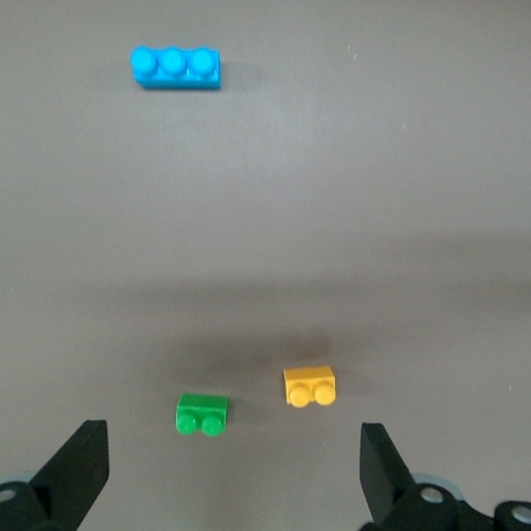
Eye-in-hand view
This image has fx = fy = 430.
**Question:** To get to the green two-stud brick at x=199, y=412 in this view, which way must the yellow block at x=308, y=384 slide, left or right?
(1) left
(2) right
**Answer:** (1)

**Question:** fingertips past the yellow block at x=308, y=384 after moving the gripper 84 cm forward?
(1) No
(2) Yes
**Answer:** (2)

